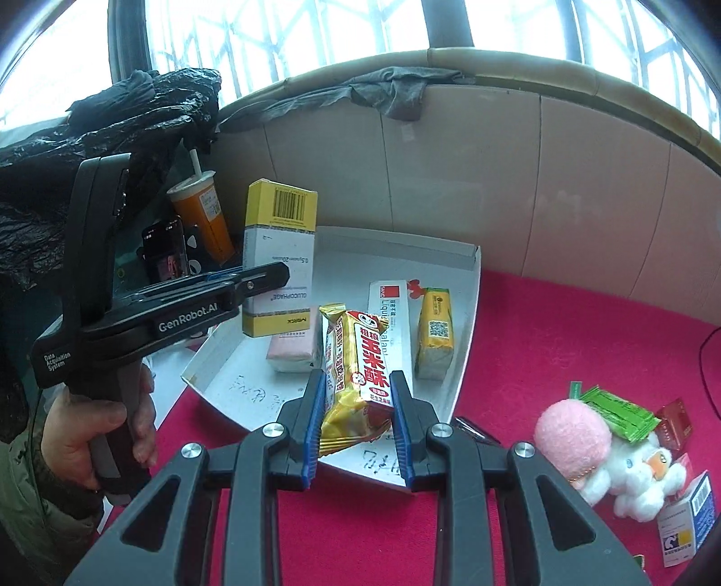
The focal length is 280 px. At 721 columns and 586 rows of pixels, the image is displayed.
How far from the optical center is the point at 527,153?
0.798 ft

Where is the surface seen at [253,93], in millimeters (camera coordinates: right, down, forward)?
(-171, -350, 337)

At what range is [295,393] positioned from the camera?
0.853 ft

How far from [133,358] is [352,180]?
1.170ft

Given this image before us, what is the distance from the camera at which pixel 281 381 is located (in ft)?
0.90

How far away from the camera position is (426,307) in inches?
9.79

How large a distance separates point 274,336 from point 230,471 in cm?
22.4

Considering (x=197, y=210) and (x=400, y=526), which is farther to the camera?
(x=197, y=210)

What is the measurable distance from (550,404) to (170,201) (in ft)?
1.94

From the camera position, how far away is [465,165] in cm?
29.0

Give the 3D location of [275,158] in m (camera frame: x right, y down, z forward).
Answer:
(-0.133, -0.239, 0.395)

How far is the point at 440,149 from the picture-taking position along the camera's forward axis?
0.29 meters

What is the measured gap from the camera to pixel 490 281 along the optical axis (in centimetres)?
34.7

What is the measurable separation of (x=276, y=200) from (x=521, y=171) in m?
0.28

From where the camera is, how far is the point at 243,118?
34.8 centimetres

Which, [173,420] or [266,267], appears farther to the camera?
[173,420]

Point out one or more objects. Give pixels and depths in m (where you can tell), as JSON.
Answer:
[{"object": "yellow carton", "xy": [435, 333], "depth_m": 0.223}, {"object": "green sachet", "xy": [622, 412]}, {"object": "pink packet", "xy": [290, 351], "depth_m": 0.263}]
